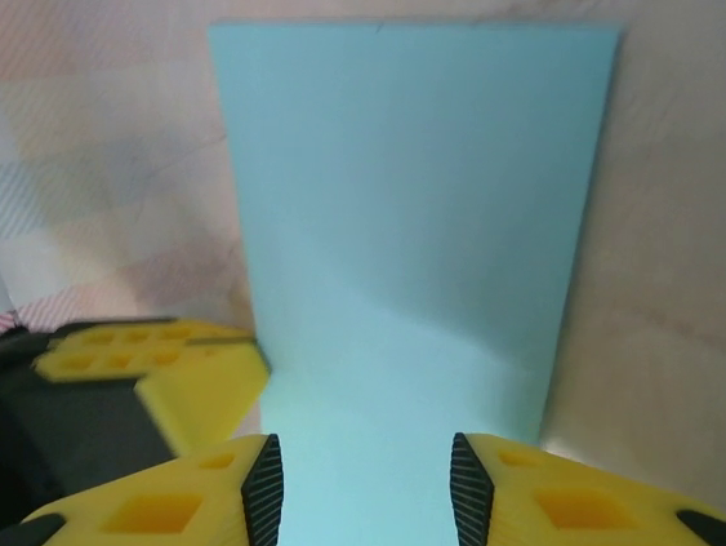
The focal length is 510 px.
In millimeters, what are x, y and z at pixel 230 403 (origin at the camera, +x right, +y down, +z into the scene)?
(-40, 39, 152)

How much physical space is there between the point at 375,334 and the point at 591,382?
0.167 ft

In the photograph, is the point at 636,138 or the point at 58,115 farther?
the point at 58,115

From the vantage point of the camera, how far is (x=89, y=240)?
10.32 inches

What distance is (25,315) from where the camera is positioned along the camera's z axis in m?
0.546

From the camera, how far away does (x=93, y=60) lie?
0.176 m

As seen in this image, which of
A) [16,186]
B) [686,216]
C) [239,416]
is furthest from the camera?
[16,186]

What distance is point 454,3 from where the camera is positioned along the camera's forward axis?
77mm

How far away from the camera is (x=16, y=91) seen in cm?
25.6

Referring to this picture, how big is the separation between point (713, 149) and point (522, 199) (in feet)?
0.088

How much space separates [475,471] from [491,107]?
0.184ft

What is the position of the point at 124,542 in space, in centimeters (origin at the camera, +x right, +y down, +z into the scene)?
(-2.7, 3.1, 5.7)

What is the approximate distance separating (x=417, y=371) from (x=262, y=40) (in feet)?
0.268

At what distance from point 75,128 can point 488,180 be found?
0.200m

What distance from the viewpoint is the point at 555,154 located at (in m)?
0.075

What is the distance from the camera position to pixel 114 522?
63 mm

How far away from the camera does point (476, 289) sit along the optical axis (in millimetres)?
96

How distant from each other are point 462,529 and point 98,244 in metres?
0.233

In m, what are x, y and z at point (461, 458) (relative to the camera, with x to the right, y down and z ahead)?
(0.017, 0.031, 0.086)

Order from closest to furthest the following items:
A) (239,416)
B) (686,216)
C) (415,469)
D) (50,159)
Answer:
(686,216) < (415,469) < (239,416) < (50,159)

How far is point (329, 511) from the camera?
0.581 ft

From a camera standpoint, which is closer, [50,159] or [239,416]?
[239,416]

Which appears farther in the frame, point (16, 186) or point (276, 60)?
point (16, 186)
